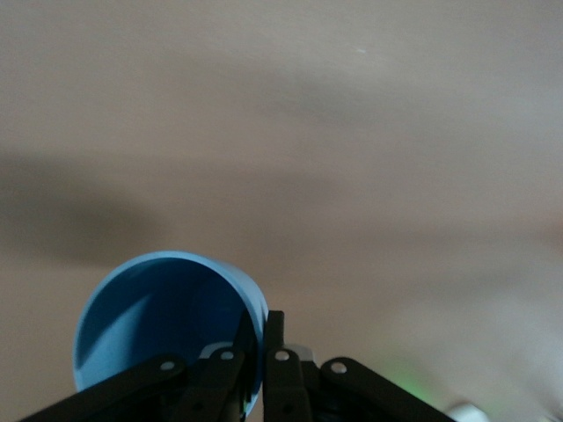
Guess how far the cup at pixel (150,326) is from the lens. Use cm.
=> 17.7
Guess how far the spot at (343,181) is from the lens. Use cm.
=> 37.3
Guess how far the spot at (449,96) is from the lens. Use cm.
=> 37.7
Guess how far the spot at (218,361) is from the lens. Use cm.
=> 11.7
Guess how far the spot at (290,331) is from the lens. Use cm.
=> 45.2
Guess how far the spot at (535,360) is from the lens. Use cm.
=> 87.2
